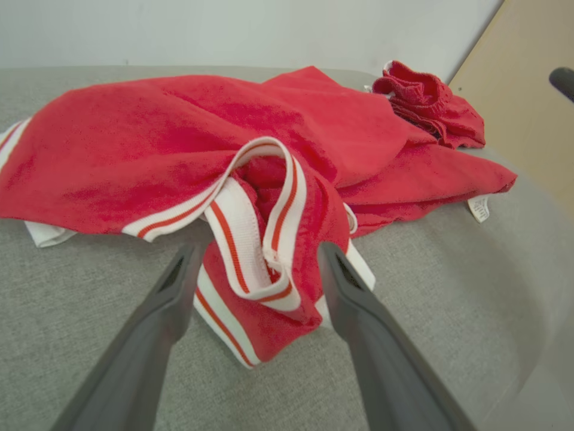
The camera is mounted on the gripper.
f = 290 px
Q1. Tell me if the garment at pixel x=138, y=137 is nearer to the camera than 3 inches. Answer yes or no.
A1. No.

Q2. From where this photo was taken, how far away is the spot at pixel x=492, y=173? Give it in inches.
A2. 12.0 inches.

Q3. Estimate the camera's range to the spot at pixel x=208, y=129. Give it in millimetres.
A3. 163 millimetres.

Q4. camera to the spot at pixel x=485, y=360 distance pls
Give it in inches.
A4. It's about 8.3 inches away.

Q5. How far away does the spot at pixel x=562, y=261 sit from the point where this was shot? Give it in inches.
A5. Depth: 12.9 inches.

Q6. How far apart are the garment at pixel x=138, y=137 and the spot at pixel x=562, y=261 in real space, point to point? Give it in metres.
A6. It comes to 0.420 metres.

